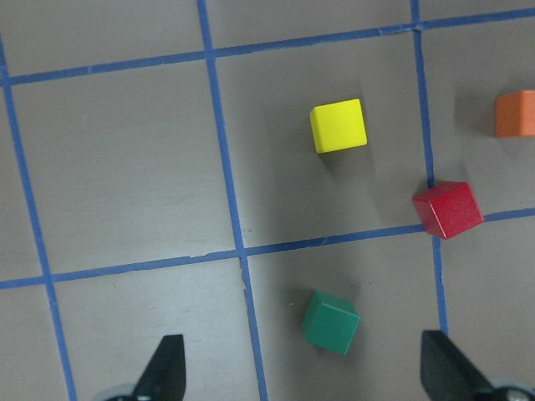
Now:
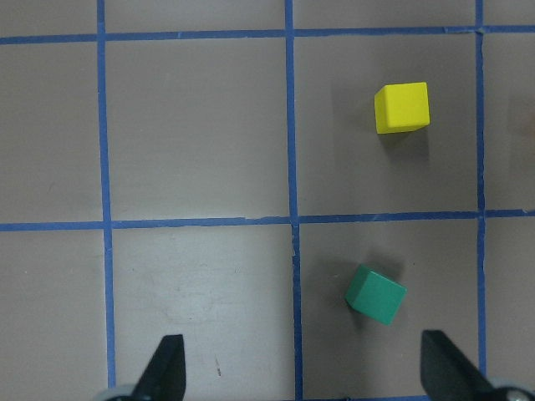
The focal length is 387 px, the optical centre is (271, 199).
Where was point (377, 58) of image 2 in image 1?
[309, 71]
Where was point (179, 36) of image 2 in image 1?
[92, 72]
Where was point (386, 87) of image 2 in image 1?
[316, 109]
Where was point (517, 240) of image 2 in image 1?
[475, 246]
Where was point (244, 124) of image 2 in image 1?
[175, 159]
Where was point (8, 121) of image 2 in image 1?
out of view
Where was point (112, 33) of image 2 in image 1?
[17, 76]
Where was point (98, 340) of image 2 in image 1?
[58, 393]
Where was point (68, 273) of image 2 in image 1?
[16, 332]
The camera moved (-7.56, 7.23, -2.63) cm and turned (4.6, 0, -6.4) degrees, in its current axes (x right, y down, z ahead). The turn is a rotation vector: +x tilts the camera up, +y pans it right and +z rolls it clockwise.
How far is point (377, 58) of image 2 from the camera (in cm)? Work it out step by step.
Same point in image 1: (309, 71)
Lens distortion: small
With the camera's turn undone = (309, 71) rotated by (-4.6, 0, 6.4) degrees = (320, 109)
Disparity in x = 320 - 377 = -57 px
Pixels from centre = 320 - 271 = 49 px
Depth = (focal length * move right - pixels from centre * move ahead) / disparity = (387 * (-7.56) - 49 * (-2.63)) / (-57) = (-2925.72 - (-128.87)) / (-57) = -2796.85 / (-57) = 49.1 cm
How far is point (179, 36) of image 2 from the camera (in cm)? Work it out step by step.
Same point in image 1: (92, 72)
Lens distortion: small
With the camera's turn undone = (92, 72) rotated by (-4.6, 0, 6.4) degrees = (110, 87)
Disparity in x = 110 - 179 = -69 px
Pixels from centre = 110 - 271 = -161 px
Depth = (focal length * move right - pixels from centre * move ahead) / disparity = (387 * (-7.56) - (-161) * (-2.63)) / (-69) = (-2925.72 - 423.43) / (-69) = -3349.15 / (-69) = 48.5 cm
